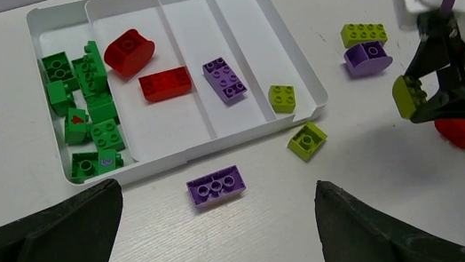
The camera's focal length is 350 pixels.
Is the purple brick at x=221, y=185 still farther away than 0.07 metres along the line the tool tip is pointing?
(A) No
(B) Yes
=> (B) Yes
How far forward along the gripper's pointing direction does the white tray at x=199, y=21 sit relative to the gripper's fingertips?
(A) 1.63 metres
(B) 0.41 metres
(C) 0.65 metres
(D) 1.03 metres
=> (B) 0.41 metres
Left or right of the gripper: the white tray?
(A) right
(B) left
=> (B) left
